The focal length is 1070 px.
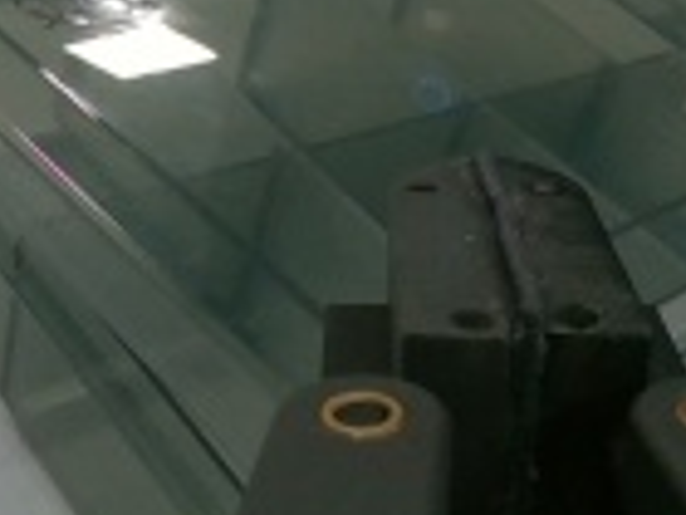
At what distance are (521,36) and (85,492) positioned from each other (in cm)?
14.2

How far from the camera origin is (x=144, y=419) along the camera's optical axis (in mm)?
130

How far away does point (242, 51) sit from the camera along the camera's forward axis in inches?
7.91

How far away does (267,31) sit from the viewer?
210mm

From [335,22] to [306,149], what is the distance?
0.052 m

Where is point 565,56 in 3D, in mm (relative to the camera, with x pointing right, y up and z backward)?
(50, 45, -237)

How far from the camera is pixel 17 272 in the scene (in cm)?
14.9

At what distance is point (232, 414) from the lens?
12.2 cm

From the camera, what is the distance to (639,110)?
226mm

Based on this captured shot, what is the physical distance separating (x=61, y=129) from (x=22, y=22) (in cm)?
3.4

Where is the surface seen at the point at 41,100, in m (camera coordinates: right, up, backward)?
(-0.047, 0.025, -0.168)

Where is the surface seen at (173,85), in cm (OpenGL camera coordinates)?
(-2.9, 3.0, -18.5)

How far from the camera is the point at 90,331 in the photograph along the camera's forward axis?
0.141 metres

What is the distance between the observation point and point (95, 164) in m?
0.159

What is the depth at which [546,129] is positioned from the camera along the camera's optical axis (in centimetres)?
20.8
